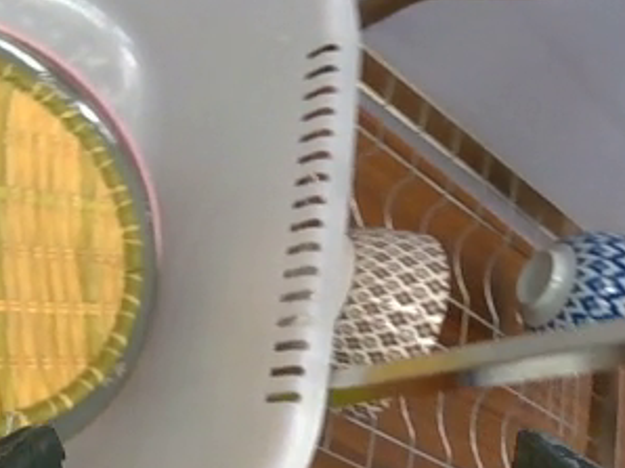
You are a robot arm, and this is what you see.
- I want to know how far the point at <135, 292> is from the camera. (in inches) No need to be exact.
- 16 inches
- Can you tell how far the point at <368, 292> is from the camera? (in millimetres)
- 431 millimetres
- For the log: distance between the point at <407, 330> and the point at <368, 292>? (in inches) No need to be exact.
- 1 inch
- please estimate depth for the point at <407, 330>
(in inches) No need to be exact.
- 17 inches
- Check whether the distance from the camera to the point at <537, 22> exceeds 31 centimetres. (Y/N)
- Y
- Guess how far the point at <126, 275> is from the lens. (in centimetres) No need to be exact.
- 42 centimetres
